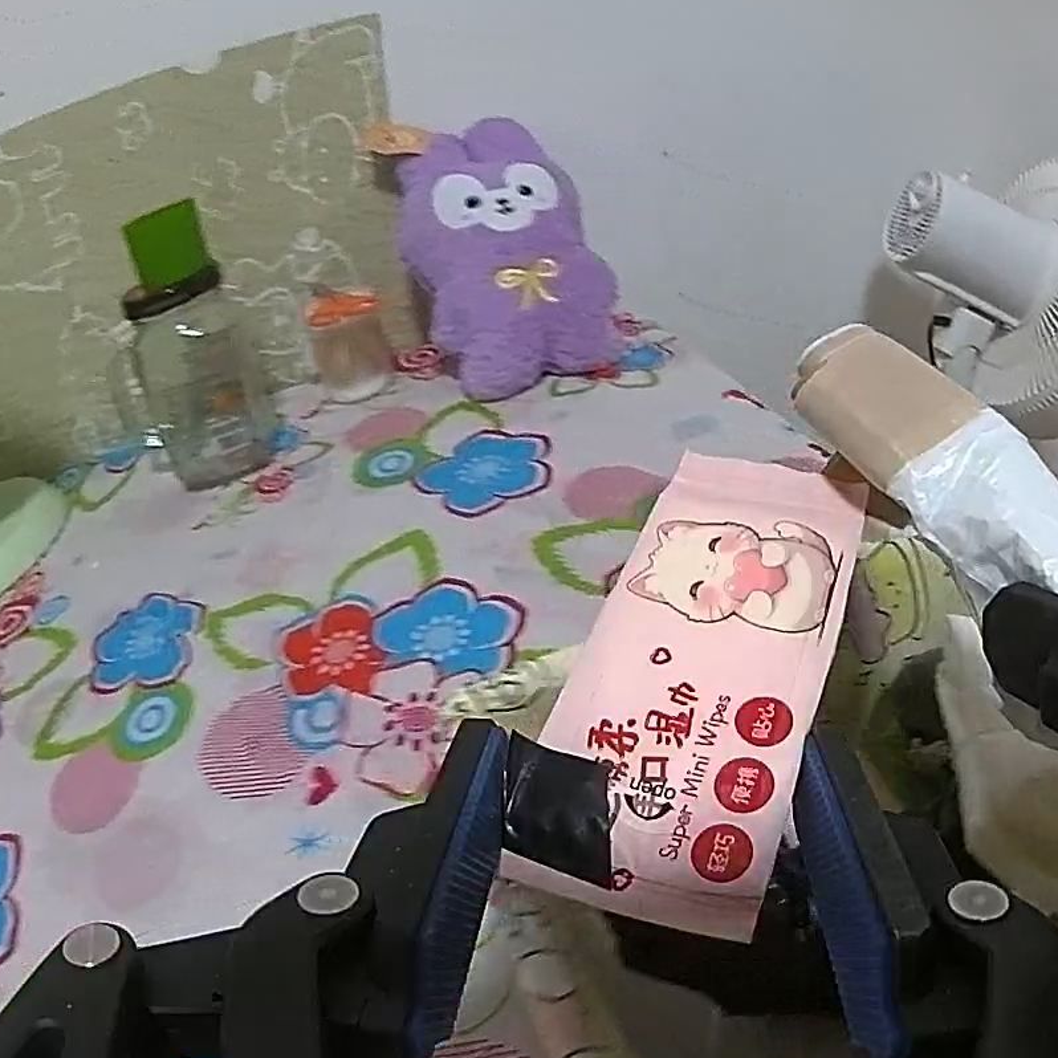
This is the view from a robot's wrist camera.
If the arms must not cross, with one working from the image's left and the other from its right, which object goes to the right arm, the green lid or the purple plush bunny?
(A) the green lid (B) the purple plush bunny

(B)

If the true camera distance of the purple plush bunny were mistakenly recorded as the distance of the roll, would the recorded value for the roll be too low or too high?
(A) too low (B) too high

(B)

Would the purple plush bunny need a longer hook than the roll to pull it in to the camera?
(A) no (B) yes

(B)

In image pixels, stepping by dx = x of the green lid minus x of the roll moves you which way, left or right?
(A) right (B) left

(B)

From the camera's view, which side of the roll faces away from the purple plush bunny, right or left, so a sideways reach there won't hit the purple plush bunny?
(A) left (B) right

(B)

